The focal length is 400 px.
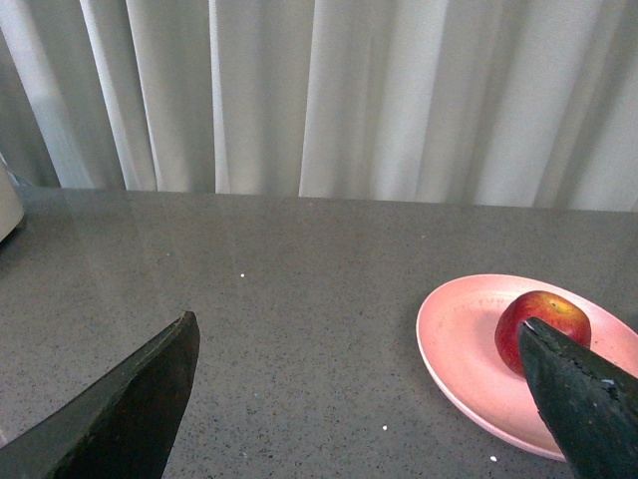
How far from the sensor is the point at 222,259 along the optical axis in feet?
1.838

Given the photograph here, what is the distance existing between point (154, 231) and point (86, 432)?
615 millimetres

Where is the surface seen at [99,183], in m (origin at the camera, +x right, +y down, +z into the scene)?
(-0.419, -0.119, 0.756)

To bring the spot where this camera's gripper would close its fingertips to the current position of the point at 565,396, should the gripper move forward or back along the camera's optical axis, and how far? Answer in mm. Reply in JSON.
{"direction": "back", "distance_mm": 19}

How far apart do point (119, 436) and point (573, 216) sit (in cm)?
77.6

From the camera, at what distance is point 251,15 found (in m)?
0.574

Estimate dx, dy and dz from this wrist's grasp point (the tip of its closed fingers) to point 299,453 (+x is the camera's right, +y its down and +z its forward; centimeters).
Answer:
(-2.4, 14.7, 21.8)

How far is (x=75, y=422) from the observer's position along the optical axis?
0.211 feet

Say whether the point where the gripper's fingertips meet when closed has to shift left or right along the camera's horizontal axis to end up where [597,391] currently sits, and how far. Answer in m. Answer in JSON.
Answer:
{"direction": "right", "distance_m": 0.044}

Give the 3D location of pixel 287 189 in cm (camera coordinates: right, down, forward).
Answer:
(-5.7, -10.6, 74.6)

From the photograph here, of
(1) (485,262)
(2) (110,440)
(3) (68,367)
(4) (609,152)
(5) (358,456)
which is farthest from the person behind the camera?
(4) (609,152)

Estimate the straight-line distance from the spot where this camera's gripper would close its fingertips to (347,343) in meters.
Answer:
0.331

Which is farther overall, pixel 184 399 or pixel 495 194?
pixel 495 194

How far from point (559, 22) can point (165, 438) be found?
2.279ft

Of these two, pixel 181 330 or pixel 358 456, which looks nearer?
pixel 181 330

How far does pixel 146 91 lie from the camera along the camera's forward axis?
2.029 feet

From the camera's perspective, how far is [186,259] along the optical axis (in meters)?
0.561

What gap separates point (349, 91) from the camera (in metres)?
0.633

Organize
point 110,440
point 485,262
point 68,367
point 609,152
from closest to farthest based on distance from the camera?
1. point 110,440
2. point 68,367
3. point 485,262
4. point 609,152

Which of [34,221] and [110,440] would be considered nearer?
[110,440]

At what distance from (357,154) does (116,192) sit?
46.8 centimetres

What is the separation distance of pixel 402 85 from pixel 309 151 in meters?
0.181

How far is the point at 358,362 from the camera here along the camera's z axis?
1.313 feet

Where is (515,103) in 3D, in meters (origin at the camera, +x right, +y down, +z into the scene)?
(0.311, -0.224, 0.622)

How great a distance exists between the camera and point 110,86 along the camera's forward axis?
0.623 m

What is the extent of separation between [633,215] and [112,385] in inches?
33.28

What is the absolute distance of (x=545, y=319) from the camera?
350 millimetres
